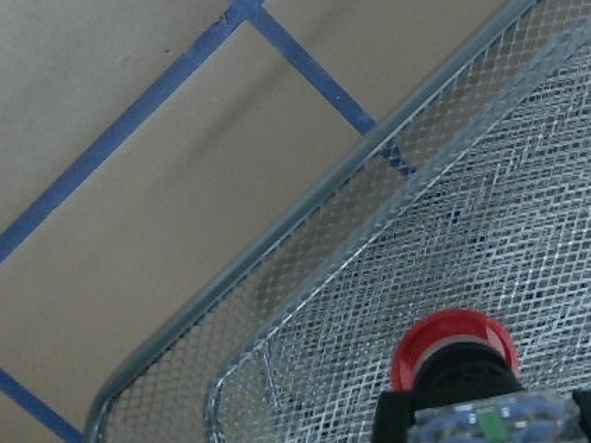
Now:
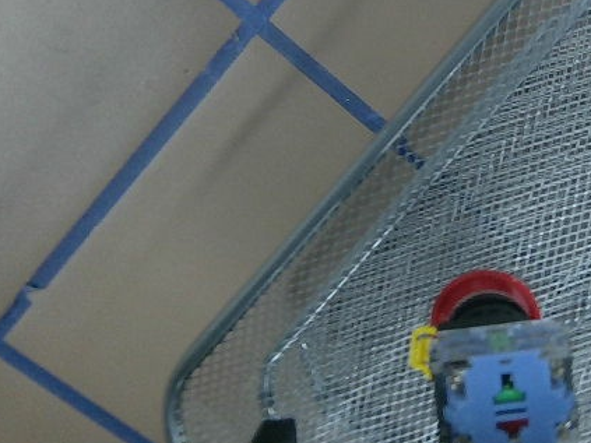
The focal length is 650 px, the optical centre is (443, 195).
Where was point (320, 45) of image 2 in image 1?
[313, 38]
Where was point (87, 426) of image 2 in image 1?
[26, 420]
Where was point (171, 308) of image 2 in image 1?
[126, 304]
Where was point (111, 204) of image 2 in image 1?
[72, 187]
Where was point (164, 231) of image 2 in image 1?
[126, 221]
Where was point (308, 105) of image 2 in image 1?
[293, 101]
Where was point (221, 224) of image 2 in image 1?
[188, 220]
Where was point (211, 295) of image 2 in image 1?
[171, 295]
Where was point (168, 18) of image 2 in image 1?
out of view
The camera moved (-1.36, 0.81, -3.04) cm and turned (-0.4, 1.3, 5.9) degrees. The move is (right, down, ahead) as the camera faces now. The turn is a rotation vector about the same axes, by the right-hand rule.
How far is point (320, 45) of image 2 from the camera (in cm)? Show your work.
In image 1: (313, 38)
Lens distortion: small
With the camera's turn undone = (313, 38) rotated by (0.4, -1.3, -5.9) degrees = (282, 47)
Parallax in x = 282 - 320 = -38 px
Pixels from centre = 282 - 443 = -161 px
Depth = (focal length · move right - pixels from centre · move ahead) / parallax = (650 · (-1.36) - (-161) · (-3.04)) / (-38) = (-884 - 489.44) / (-38) = -1373.44 / (-38) = 36.1 cm
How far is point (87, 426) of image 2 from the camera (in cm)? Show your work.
In image 1: (26, 420)
Lens distortion: small
With the camera's turn undone = (26, 420) rotated by (0.4, -1.3, -5.9) degrees = (32, 461)
Parallax in x = 32 - 87 = -55 px
Pixels from centre = 32 - 443 = -411 px
Depth = (focal length · move right - pixels from centre · move ahead) / parallax = (650 · (-1.36) - (-411) · (-3.04)) / (-55) = (-884 - 1249.44) / (-55) = -2133.44 / (-55) = 38.8 cm
